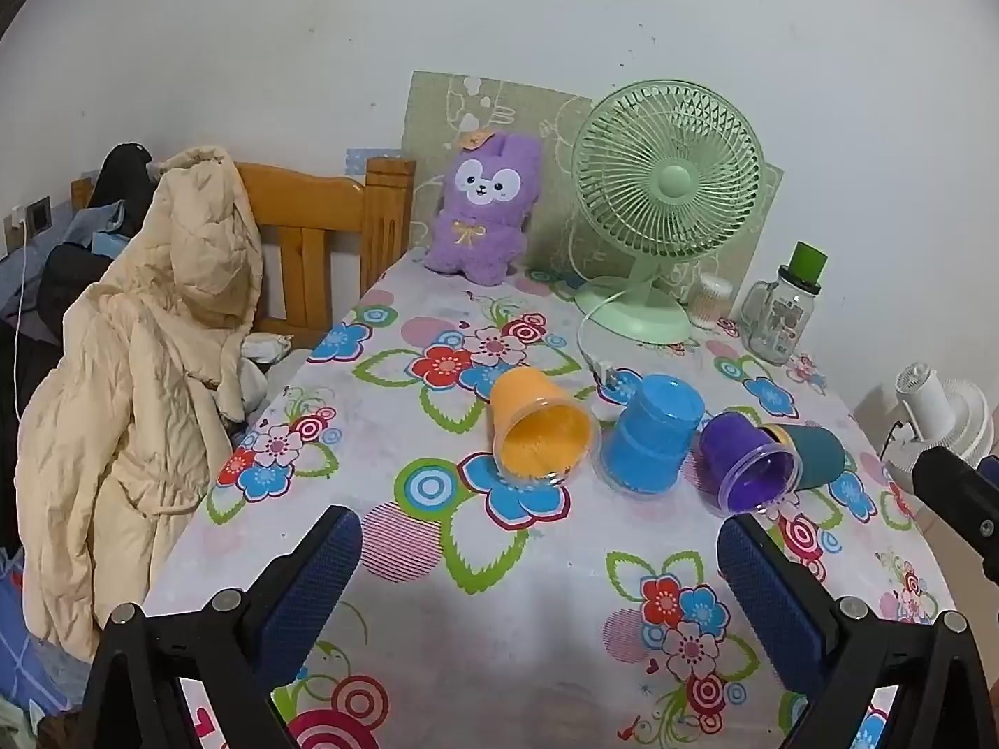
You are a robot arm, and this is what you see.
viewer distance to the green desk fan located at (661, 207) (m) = 0.409
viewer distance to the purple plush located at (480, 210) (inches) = 20.8
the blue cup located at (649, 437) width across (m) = 0.058
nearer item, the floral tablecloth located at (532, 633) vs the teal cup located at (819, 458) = floral tablecloth
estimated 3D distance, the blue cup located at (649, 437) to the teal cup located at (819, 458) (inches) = 7.6
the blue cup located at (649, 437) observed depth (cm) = 29.7
